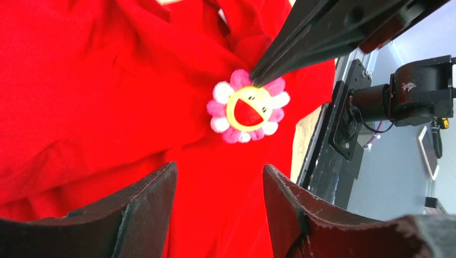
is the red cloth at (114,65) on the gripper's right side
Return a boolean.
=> False
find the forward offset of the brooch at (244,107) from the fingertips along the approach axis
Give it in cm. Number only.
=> 5.9
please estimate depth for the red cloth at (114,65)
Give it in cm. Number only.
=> 19.7
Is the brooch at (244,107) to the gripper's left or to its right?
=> right
